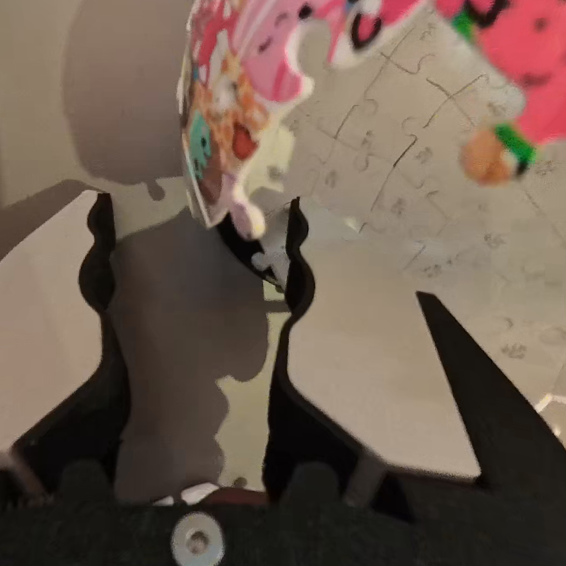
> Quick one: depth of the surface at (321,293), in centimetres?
approx. 9.3 cm
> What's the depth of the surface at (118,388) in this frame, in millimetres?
approx. 74 mm
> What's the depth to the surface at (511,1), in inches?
approx. 1.5 in
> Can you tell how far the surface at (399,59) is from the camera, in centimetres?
approx. 4.3 cm
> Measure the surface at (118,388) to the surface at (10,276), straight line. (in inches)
approx. 1.4 in
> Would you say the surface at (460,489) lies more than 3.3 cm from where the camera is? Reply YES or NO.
YES
